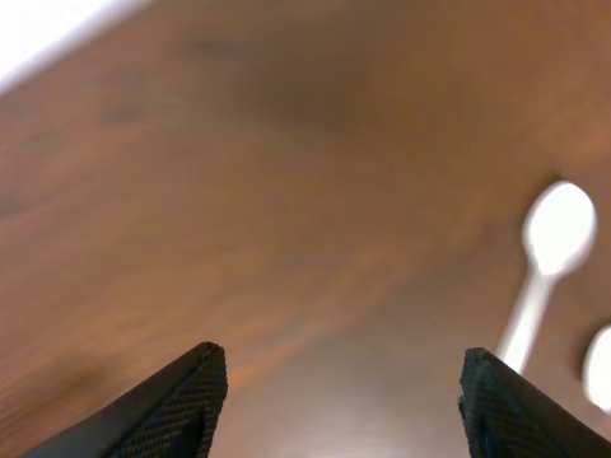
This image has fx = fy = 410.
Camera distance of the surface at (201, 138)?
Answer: 14 in
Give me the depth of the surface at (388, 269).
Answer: 13 in
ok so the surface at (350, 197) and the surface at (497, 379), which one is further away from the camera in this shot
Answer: The surface at (350, 197)
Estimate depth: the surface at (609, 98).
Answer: 12 in
